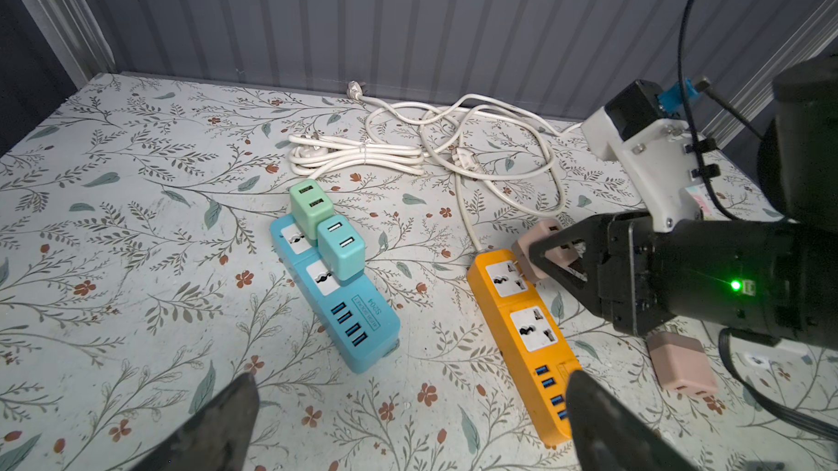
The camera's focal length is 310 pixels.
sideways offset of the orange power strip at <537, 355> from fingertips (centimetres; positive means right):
11.1
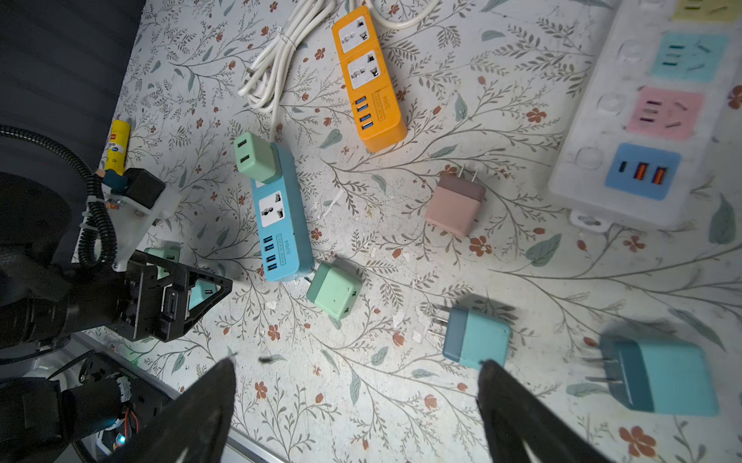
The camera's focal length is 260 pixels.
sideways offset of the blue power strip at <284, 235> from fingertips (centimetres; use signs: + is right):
-8.0
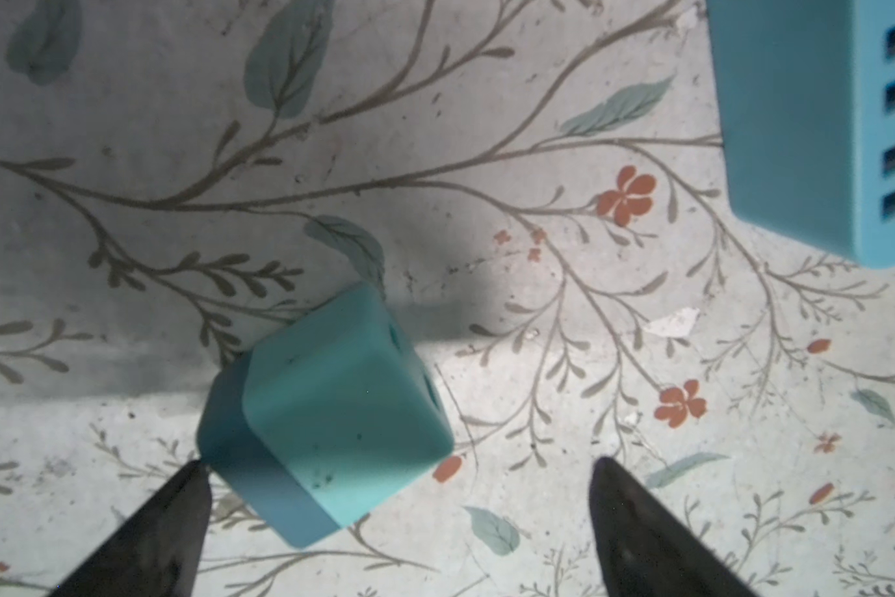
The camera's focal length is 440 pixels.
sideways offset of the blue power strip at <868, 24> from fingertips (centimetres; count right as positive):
8.2
